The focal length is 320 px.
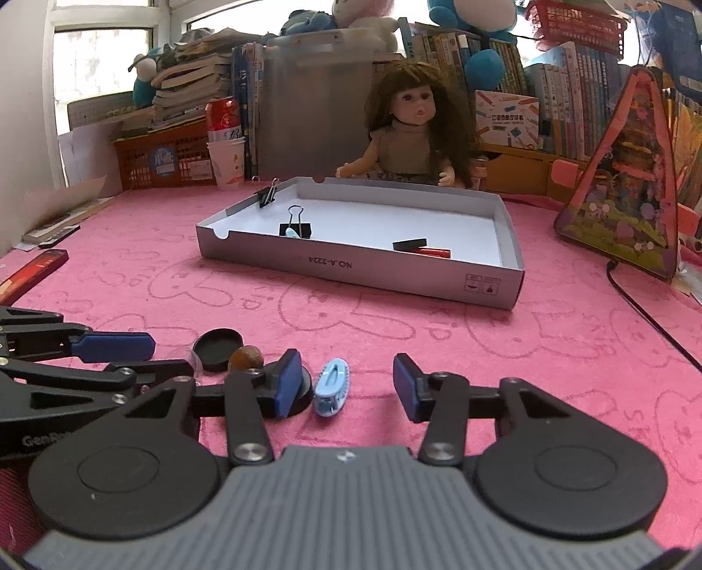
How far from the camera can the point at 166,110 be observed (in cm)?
58.3

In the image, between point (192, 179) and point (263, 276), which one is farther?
point (192, 179)

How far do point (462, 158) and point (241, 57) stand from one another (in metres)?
0.47

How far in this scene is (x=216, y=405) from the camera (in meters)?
0.08

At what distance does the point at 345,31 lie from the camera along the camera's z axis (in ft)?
1.60

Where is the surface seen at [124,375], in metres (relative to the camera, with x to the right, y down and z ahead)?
(-0.100, 0.043, 0.119)

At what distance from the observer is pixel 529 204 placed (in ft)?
1.60

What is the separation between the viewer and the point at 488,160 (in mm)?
473

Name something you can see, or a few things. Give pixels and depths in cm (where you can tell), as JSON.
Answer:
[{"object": "black lid", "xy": [217, 344], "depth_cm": 19.7}, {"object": "binder clip", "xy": [295, 226], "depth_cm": 34.0}, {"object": "light blue hair clip", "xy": [331, 386], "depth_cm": 16.1}, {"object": "red flat box", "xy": [32, 272]}, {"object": "black cable", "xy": [650, 319]}, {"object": "grey cardboard tray", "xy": [351, 267], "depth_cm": 26.0}]

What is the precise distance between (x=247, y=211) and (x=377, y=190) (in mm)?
183

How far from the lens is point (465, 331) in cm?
21.4

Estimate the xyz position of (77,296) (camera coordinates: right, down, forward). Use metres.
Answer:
(-0.281, 0.018, 0.254)

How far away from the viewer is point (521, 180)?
1.624ft

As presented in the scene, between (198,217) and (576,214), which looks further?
(198,217)

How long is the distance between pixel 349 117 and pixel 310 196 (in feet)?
0.63

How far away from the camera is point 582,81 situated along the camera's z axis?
39.6 cm

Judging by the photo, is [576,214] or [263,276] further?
[576,214]

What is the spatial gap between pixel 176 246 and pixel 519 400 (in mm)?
379
